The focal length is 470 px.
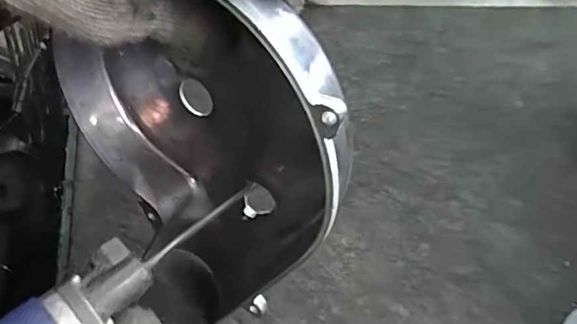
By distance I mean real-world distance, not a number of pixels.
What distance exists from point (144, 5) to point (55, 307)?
0.11m

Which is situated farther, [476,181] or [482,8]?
[482,8]

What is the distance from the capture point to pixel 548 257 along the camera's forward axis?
0.38 meters

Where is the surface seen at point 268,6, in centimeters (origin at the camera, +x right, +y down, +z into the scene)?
(-0.8, -5.3, 15.8)

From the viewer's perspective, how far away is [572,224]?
40.9 cm

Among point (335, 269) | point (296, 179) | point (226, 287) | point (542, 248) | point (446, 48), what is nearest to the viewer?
point (296, 179)

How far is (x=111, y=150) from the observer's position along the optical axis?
0.798 feet

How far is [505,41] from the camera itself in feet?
1.85

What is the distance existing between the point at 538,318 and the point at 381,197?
123 mm

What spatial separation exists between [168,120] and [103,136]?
0.124 feet

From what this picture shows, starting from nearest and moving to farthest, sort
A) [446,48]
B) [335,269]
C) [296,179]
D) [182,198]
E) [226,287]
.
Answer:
[296,179] → [182,198] → [226,287] → [335,269] → [446,48]

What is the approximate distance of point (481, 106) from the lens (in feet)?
1.58

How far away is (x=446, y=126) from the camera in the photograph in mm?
457

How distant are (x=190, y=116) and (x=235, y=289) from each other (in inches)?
4.58

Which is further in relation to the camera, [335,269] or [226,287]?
[335,269]

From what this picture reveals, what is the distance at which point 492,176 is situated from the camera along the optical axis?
0.42m

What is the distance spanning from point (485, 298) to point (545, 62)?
1.041 feet

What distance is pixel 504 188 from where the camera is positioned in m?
0.42

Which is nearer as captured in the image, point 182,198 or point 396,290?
point 182,198

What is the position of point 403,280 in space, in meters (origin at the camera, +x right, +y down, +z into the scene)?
(0.074, 0.079, 0.338)

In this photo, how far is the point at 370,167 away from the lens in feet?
1.31

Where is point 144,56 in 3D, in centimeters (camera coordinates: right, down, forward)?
(-7.1, -5.2, 22.2)

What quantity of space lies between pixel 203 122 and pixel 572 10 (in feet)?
1.96
